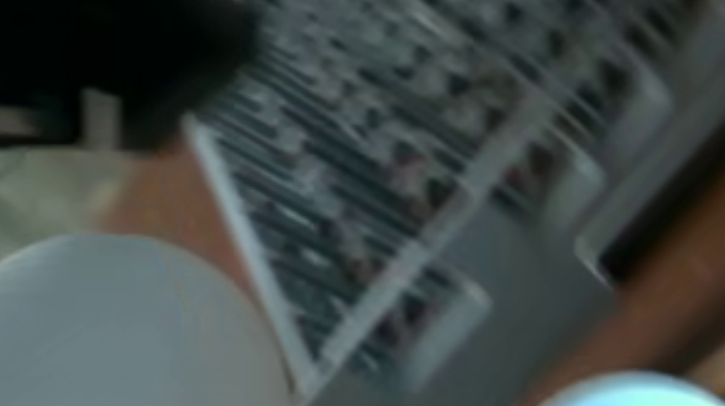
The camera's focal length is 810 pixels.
What's the depth to the spot at [609, 270]? 37.1 centimeters
Who is nearer to the camera, the spot at [295, 48] or the spot at [469, 200]? the spot at [469, 200]
Is the separation between the spot at [579, 245] and the camera under 90 centimeters? yep
Less than 10 centimeters from the camera: is that where the spot at [217, 73] is? nope
